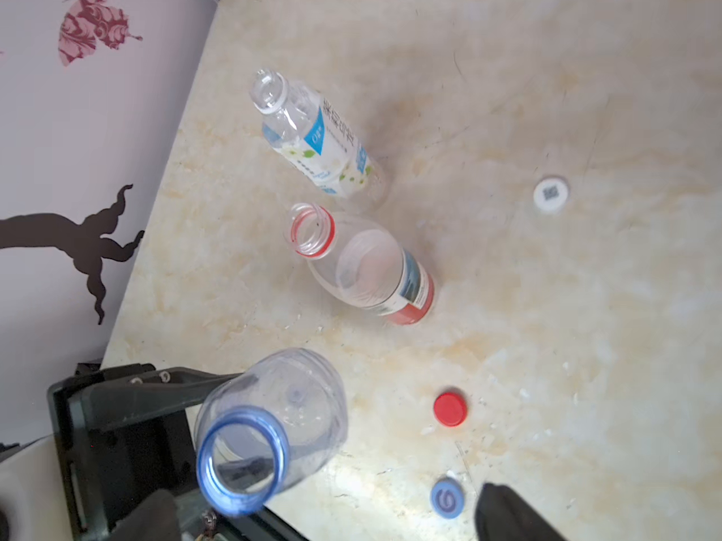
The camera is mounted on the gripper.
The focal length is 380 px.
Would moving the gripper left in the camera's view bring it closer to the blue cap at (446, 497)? no
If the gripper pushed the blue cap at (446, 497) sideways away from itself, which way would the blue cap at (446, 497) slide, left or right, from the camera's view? right
